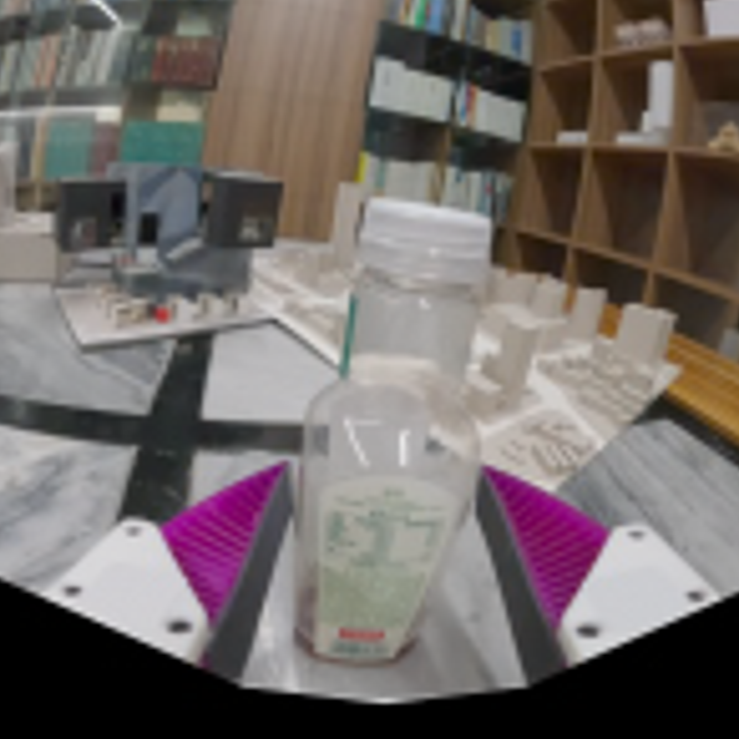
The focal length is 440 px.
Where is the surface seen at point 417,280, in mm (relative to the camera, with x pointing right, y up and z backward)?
(13, 25, -121)

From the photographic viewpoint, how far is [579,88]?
6.633ft

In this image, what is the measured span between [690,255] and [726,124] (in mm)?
627

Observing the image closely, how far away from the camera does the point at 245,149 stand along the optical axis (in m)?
1.844

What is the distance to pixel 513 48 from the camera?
1.934 m

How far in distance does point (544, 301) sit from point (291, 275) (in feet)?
1.599

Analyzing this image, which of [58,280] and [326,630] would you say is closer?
[326,630]

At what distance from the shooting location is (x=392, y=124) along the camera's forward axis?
212.0 centimetres

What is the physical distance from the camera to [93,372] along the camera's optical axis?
39.7cm

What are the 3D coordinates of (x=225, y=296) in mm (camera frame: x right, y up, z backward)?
(-208, 101, -607)

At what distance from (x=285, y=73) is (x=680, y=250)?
6.475 feet

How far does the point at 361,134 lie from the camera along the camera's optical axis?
1.944 meters

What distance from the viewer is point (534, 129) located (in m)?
2.106

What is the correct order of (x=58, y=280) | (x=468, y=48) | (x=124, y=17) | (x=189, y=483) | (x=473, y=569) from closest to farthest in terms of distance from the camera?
(x=473, y=569)
(x=189, y=483)
(x=58, y=280)
(x=124, y=17)
(x=468, y=48)

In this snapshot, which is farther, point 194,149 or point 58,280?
point 194,149

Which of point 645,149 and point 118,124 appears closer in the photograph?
point 645,149

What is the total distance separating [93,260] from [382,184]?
1.636 m

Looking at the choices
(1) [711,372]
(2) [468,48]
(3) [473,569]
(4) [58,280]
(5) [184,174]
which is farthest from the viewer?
(2) [468,48]

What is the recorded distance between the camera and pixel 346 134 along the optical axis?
75.88 inches

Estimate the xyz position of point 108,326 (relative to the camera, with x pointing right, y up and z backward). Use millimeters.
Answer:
(-329, 43, -488)

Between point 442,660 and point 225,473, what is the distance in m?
0.200

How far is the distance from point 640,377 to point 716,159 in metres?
1.298

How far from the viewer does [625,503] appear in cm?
32.2
